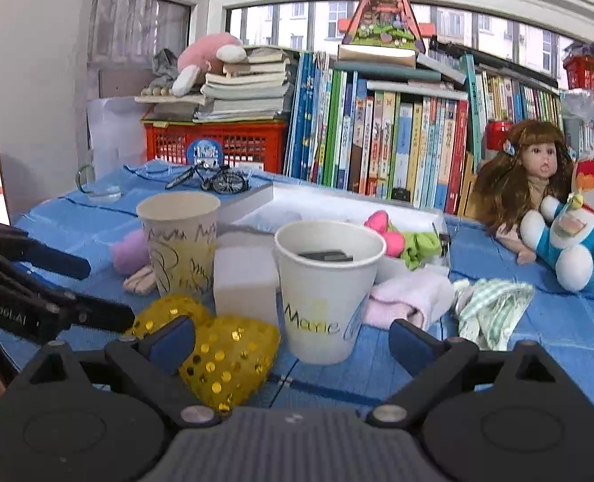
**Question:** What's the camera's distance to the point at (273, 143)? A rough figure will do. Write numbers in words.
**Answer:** six hundred fifty millimetres

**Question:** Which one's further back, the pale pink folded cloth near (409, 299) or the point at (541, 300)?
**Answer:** the point at (541, 300)

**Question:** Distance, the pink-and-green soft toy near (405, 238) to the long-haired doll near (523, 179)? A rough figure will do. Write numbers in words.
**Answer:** three hundred seven millimetres

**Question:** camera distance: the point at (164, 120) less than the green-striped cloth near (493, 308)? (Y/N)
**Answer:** N

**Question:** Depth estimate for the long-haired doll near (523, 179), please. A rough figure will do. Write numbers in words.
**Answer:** four hundred forty-three millimetres

